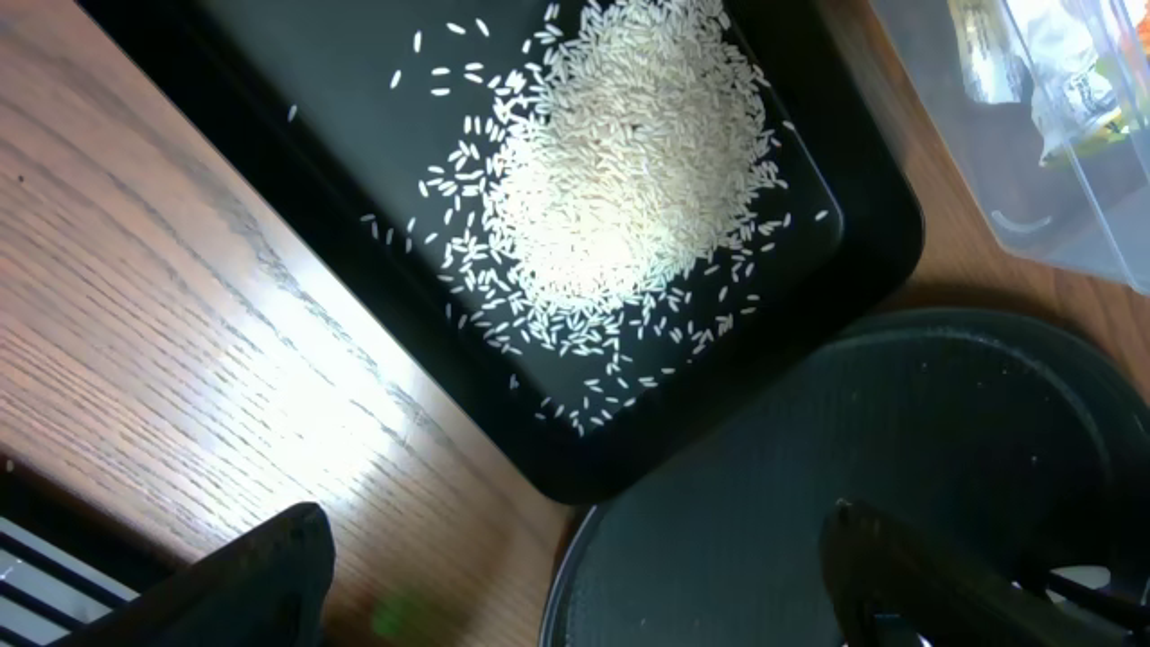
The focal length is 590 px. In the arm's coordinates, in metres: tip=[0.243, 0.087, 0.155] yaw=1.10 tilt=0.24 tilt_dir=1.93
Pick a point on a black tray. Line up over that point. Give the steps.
Black tray: pixel (326, 177)
Going straight down, the gripper lands at: (518, 296)
Gap right in the picture: about -0.074 m
Gap up in the picture: about 0.051 m
Picture right, in the arm's axes = (cos(yaw), sin(yaw)) = (cos(1.10), sin(1.10)) = (0.454, 0.891)
Picture up, in the arm's axes = (-sin(yaw), cos(yaw)) = (-0.891, 0.454)
Move = gap right * picture right + gap up * picture up = -0.074 * (0.454, 0.891) + 0.051 * (-0.891, 0.454) = (-0.079, -0.043) m
Goal = tip + move = (0.243, 0.087) + (-0.079, -0.043) = (0.164, 0.044) m
Distance to move = sqrt((-0.079)^2 + (-0.043)^2) = 0.090 m
Lined up before moving (within 0.02 m)? 0.090 >= 0.02, so no
